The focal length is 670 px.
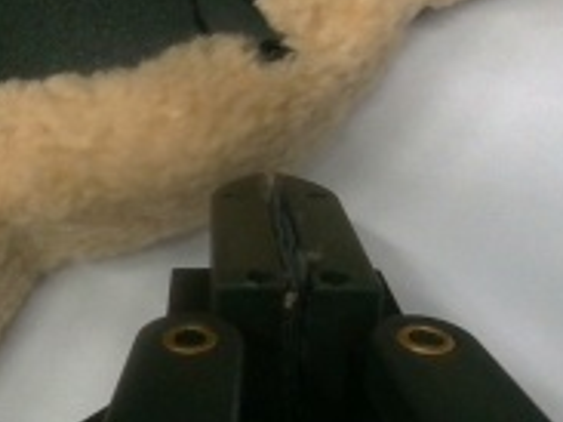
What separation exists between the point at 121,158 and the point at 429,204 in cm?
5.8

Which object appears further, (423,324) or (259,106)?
(259,106)

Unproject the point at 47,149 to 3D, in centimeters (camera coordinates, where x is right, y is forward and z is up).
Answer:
(-3.5, 9.6, 0.9)

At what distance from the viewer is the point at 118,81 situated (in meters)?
0.10

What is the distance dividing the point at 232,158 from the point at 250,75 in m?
0.02

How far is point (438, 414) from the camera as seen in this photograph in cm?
6.2

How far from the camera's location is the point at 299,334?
78mm

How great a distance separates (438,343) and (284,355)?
17 mm

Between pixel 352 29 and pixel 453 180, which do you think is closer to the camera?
pixel 352 29

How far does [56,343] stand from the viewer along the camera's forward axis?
0.366 ft

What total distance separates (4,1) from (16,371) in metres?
0.06

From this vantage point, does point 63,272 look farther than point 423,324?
Yes

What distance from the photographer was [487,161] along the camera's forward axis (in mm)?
130

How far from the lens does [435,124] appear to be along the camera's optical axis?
0.436ft

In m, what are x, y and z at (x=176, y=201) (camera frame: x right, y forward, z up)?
(-0.014, 0.089, 0.001)

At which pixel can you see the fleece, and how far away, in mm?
[13,170], 95 mm

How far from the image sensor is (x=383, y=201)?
0.412 feet

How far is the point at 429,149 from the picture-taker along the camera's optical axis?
13.0cm
